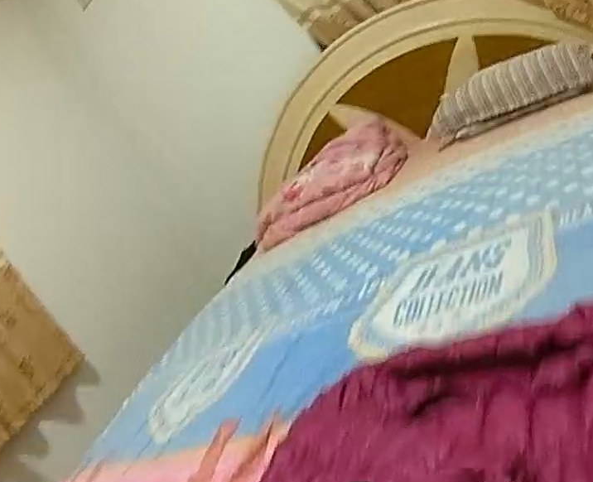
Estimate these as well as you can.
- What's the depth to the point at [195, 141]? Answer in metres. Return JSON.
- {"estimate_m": 2.470}
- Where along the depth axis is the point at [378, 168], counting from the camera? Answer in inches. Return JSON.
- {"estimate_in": 67.1}
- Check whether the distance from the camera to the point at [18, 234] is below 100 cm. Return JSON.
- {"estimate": false}
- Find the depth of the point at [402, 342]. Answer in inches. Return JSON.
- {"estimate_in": 25.4}
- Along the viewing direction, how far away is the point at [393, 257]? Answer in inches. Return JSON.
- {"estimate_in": 37.5}
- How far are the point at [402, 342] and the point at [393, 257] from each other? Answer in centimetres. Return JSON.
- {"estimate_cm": 32.6}
